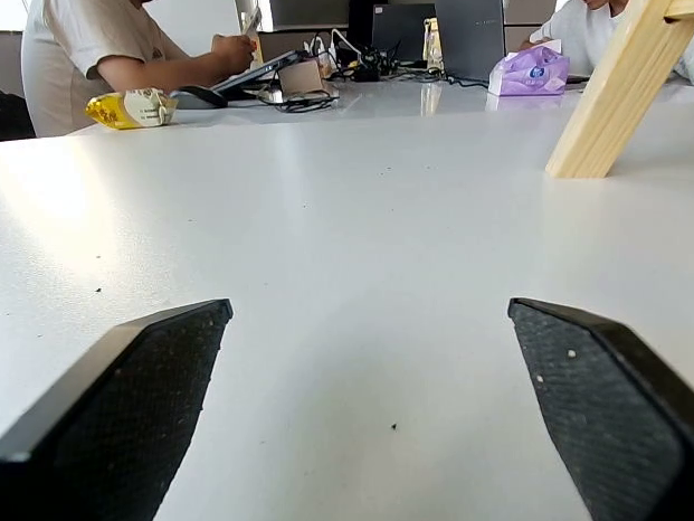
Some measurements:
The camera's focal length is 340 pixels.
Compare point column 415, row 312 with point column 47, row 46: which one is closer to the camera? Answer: point column 415, row 312
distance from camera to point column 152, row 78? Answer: 79.6 centimetres
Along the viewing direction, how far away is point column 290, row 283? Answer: 18.5 centimetres
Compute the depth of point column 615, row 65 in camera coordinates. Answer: 24.7 centimetres
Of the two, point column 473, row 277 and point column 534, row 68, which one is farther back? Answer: point column 534, row 68
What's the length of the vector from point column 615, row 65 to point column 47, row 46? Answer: 106.7 centimetres
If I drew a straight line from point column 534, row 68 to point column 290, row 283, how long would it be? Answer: 66.5 centimetres
